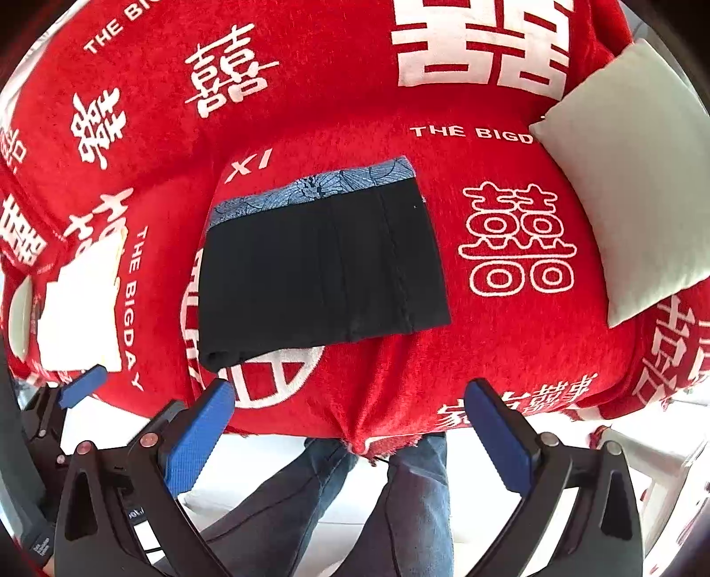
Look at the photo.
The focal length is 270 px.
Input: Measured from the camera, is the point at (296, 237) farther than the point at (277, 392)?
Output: no
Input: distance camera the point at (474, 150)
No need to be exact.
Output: approximately 358 mm
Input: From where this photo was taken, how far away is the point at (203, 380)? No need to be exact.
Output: approximately 385 mm
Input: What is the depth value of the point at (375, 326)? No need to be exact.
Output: approximately 260 mm
